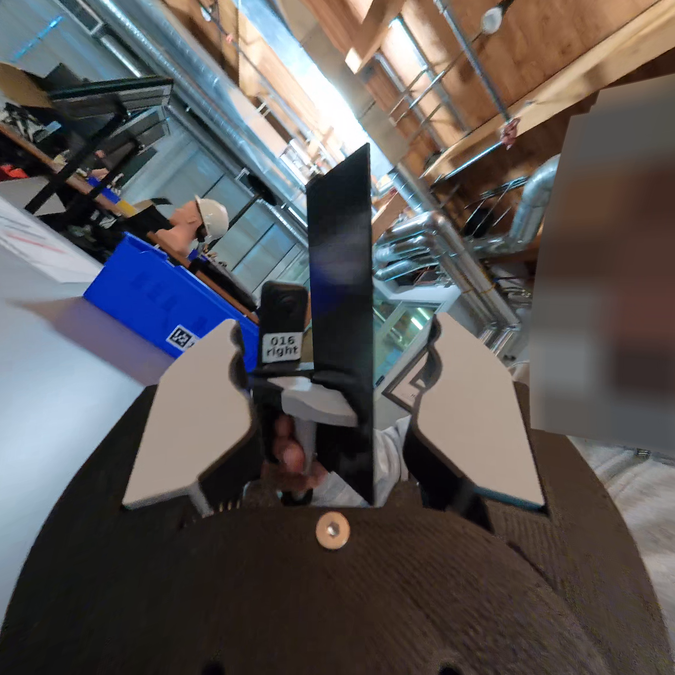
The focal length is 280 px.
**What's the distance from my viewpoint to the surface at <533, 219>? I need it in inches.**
84.7 inches.

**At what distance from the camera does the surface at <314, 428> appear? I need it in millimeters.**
177 millimeters.

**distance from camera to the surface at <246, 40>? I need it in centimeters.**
330.3 centimeters.

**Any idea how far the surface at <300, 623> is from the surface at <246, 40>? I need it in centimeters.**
490.6 centimeters.

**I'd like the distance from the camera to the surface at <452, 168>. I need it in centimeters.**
273.0 centimeters.

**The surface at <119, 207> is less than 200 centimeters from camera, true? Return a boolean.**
False

